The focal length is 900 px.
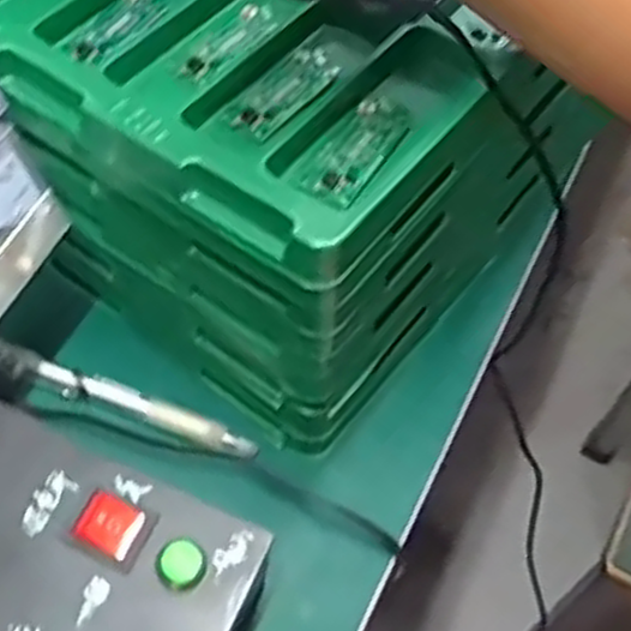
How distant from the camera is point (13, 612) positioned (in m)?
0.319

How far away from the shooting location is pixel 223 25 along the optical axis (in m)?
0.393

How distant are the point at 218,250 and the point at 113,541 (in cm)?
11.8

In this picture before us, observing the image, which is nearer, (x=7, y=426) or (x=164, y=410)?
(x=7, y=426)

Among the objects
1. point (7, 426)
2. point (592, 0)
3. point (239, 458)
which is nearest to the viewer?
point (592, 0)

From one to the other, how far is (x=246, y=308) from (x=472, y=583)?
828mm

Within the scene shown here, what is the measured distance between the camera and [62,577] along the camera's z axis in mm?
329

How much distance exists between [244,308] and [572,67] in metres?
0.159

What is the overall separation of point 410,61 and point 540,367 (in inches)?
43.16

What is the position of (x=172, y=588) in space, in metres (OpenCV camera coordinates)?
(-0.053, 0.100, 0.331)

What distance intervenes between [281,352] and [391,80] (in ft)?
0.408

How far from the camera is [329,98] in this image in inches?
14.83

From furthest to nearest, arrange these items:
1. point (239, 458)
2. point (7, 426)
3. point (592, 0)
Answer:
point (239, 458)
point (7, 426)
point (592, 0)

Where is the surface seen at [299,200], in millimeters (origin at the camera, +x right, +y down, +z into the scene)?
(-7, -41, 324)

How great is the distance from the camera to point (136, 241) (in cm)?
39.1

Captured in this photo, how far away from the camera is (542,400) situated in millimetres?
1409

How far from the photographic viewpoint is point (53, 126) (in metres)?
0.367

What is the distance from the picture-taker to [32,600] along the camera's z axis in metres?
0.323

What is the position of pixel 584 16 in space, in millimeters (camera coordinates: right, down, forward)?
(95, -108, 333)

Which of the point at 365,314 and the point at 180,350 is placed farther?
the point at 180,350

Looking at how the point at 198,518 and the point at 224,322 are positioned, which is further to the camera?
the point at 224,322

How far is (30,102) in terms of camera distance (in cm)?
36.8

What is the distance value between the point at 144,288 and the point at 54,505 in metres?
0.114
